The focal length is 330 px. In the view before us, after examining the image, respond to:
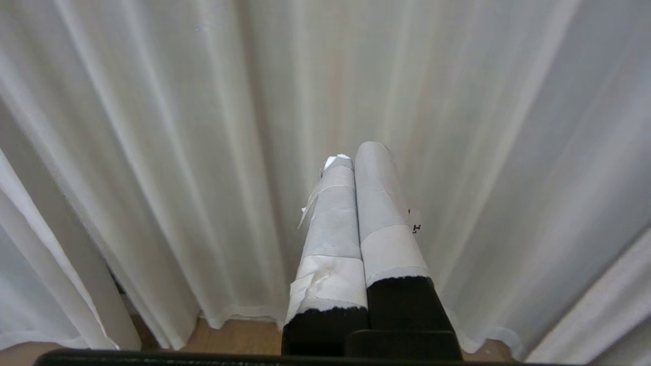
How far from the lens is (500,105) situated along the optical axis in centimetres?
56.4

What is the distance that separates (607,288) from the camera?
2.528ft

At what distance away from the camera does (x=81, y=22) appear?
479 millimetres

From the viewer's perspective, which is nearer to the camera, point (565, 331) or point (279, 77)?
point (279, 77)

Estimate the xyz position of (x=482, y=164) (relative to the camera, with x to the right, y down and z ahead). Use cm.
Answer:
(30.9, -4.5, 64.7)

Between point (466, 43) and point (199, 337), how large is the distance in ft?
3.851

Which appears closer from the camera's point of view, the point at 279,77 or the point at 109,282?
the point at 279,77

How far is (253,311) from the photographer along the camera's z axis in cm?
113.4

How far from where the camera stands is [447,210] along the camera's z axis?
2.488ft

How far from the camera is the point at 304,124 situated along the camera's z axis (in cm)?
61.8

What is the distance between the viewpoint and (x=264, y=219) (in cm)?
75.2

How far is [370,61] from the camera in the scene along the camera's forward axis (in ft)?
1.763

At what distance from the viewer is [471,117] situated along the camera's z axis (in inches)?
23.44

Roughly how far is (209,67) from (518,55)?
0.502 meters

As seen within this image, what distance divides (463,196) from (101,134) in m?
0.755

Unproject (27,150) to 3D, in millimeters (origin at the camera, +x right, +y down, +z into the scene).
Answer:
(-524, -64, 557)

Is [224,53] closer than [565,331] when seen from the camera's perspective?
Yes

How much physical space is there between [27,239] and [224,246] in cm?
40.7

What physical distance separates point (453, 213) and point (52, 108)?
812 millimetres

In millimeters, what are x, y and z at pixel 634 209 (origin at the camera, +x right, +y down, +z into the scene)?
(633, 46, 663)

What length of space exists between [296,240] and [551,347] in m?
0.812
